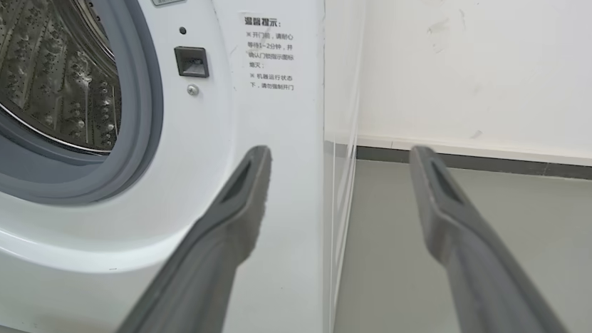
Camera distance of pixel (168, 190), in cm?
The depth is 34.7 centimetres.
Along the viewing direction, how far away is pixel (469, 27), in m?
Around 0.713 metres.
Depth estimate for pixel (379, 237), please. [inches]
Pixel (379, 237) sits about 29.6 inches away.
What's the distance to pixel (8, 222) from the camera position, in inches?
Looks like 17.5 inches.
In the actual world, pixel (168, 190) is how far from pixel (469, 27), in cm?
69.9 centimetres or so.
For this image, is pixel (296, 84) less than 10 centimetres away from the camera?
no
